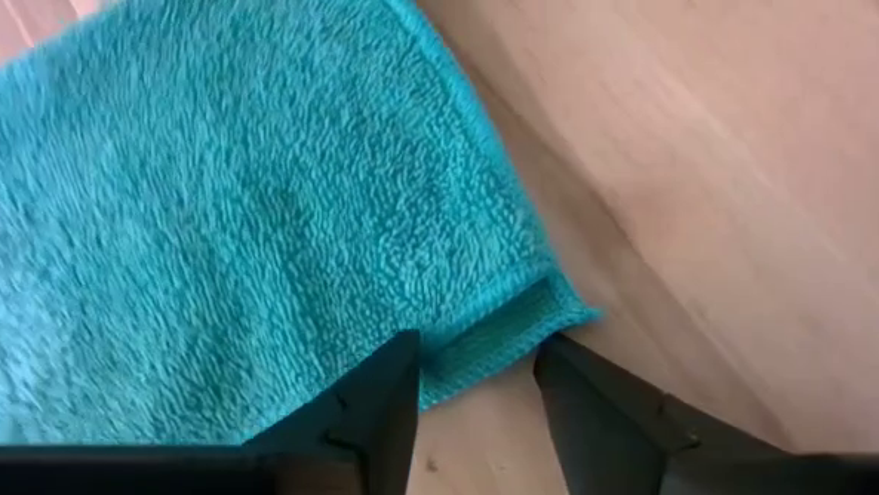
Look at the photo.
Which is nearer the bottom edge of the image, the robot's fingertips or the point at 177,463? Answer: the point at 177,463
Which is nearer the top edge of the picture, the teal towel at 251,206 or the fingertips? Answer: the teal towel at 251,206
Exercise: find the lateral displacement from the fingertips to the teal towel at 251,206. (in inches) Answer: 2.2 in left
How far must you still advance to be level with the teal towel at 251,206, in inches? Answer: 0.6 in
